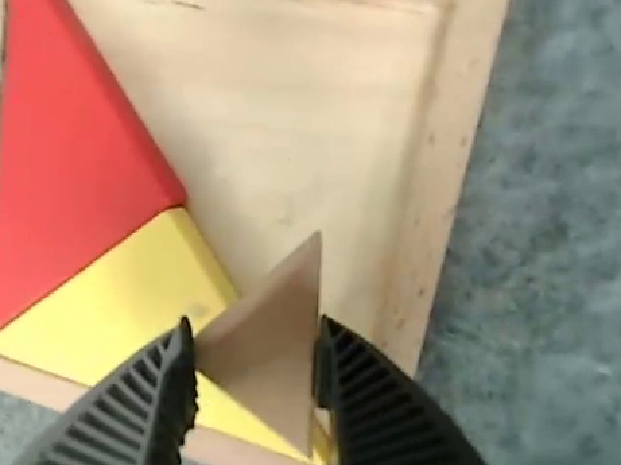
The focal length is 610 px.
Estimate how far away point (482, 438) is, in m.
0.150
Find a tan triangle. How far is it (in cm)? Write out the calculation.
Position in the image: (271, 376)
Endpoints: (195, 340), (314, 345)
Apparent size = √((314 − 195)² + (345 − 340)²) = 119 px
True size ≈ 2.4 cm
Depth = focal length × true size ÷ apparent size = 610 × 2.4 ÷ 119 = 12.3 cm
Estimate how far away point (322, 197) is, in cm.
15.3
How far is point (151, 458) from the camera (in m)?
0.088
